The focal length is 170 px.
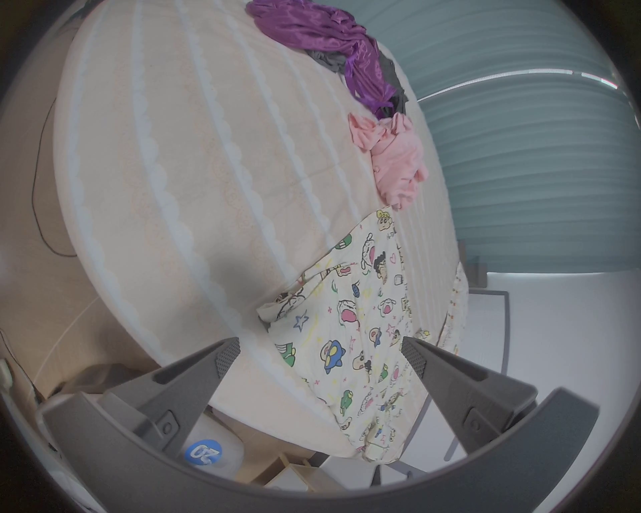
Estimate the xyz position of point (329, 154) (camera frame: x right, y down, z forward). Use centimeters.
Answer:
(1.6, -15.5, 24.0)

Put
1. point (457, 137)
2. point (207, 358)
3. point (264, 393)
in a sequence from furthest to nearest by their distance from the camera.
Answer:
point (457, 137) > point (264, 393) > point (207, 358)

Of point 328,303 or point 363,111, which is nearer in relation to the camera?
point 328,303

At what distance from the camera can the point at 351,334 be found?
0.786 feet

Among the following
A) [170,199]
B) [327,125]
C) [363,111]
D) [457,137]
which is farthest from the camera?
[457,137]

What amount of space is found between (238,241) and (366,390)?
331 millimetres

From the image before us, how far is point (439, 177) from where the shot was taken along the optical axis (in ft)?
2.671

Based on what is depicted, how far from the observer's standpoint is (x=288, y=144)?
0.193 m

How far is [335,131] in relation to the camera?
9.85 inches

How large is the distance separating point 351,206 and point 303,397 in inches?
11.52

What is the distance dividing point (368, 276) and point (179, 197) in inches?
10.83

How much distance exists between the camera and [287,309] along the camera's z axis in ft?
0.514

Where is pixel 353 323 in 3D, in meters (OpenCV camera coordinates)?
(0.051, 0.099, 0.245)

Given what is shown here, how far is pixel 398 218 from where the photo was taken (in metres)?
0.381

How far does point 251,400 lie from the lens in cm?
15.5

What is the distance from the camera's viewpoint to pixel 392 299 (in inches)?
13.82

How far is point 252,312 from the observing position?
0.528 feet

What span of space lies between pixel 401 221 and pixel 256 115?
0.366 meters

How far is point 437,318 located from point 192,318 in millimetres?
880

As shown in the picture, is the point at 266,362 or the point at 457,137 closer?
the point at 266,362

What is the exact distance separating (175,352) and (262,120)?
260 mm

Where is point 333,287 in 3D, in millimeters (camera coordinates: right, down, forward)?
(18, 39, 221)
